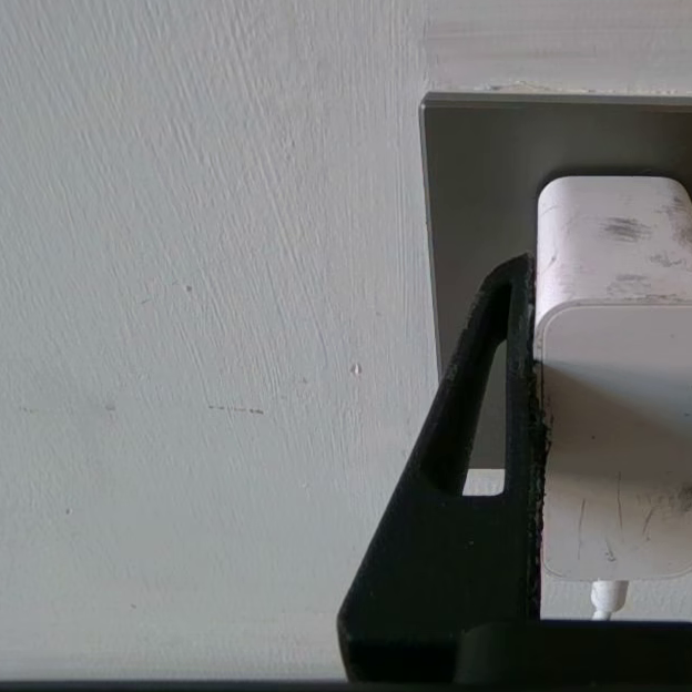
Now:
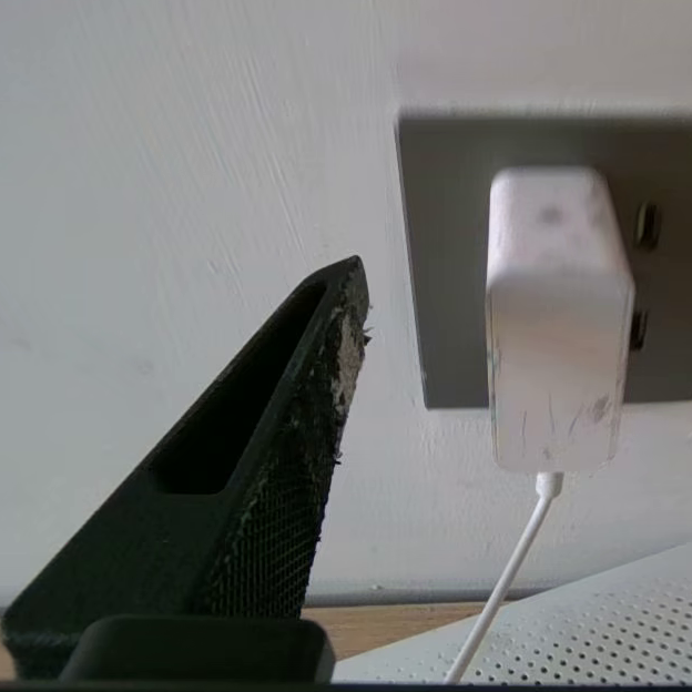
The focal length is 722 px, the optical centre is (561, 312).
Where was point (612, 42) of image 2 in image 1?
out of view
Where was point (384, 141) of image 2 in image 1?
[406, 130]
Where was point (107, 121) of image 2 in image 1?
[55, 99]
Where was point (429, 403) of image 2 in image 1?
hidden
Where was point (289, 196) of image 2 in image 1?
[284, 200]
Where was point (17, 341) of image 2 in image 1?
out of view
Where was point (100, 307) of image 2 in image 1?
[50, 335]
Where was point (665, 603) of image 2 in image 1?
out of view
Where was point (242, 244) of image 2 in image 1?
[224, 259]
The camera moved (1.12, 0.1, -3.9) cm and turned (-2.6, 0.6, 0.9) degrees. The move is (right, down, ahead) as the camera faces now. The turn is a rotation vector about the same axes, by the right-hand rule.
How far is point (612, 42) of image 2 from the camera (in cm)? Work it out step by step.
In image 1: out of view, so can't triangulate
Estimated depth: about 16.2 cm
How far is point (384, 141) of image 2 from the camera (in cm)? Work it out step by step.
In image 1: (406, 130)
Lens distortion: small
With the camera's turn undone = (406, 130) rotated by (2.6, -0.6, -0.9) degrees = (393, 97)
Shift in y = 97 - 141 = -44 px
Pixels from centre = 97 - 312 = -215 px
Depth = (focal length * move down - pixels from centre * move ahead) / shift = (722 * 0.1 - (-215) * (-3.9)) / (-44) = (72.2 - 838.5) / (-44) = -766.3 / (-44) = 17.4 cm
